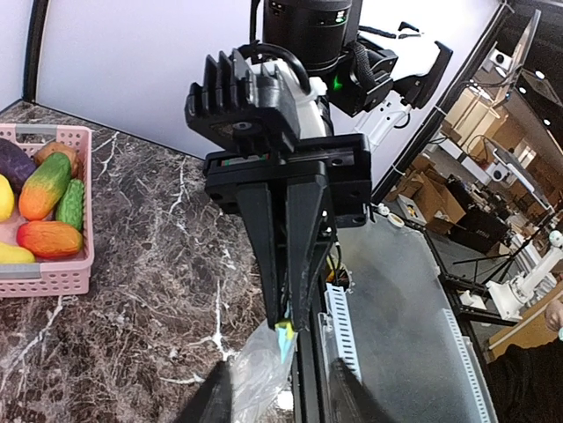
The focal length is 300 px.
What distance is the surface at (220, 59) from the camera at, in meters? approx. 0.095 m
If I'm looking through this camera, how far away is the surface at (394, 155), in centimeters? approx. 76.4 cm
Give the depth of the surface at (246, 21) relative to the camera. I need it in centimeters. approx. 54.5 cm
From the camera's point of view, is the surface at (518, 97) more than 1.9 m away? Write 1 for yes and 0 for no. 1
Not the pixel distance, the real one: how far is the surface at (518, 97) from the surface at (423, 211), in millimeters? approx. 3225 mm
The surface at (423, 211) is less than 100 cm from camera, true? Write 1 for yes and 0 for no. 0
